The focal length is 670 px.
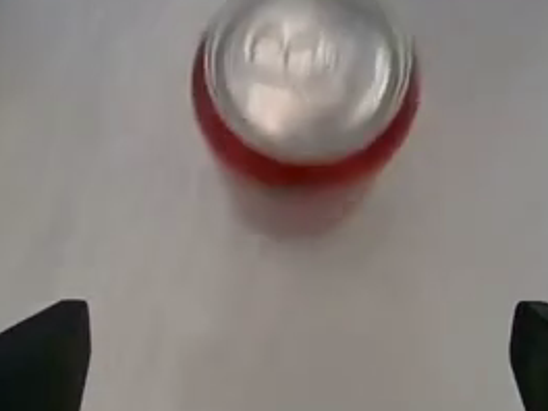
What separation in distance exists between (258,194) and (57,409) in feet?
0.674

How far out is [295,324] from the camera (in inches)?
11.13

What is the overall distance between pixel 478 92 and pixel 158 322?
170 mm

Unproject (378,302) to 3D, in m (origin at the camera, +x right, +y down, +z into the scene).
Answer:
(0.043, 0.040, 0.285)

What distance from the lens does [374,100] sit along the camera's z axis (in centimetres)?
20.7

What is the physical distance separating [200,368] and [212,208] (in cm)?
6.8

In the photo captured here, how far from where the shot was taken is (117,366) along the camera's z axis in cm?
27.9

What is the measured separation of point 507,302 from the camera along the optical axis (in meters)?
0.285

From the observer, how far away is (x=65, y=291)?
0.284 meters

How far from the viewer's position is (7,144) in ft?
0.968

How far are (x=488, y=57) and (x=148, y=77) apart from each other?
0.150 meters

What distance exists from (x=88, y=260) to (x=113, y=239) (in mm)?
14

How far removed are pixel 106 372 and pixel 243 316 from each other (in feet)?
0.206

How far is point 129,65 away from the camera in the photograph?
0.301m

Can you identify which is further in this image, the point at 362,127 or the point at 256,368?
the point at 256,368

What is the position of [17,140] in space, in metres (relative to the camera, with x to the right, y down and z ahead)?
(-0.116, -0.030, 0.295)

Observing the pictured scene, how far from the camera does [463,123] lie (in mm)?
297

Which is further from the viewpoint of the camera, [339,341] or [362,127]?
[339,341]

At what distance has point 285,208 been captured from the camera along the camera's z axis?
11.45 inches

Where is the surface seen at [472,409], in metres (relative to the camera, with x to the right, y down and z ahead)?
(0.080, 0.083, 0.278)
